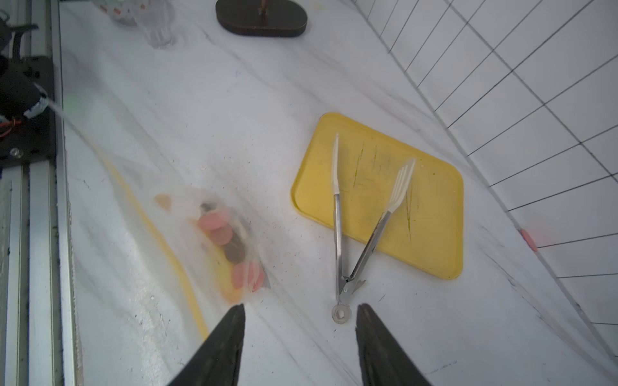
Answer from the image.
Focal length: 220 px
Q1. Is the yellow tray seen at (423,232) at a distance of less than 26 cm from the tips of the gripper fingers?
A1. no

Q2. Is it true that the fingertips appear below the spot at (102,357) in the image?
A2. no

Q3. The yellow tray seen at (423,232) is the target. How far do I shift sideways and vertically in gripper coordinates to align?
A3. 21.4 cm to the right, 13.9 cm down

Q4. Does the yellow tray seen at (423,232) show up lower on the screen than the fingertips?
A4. no

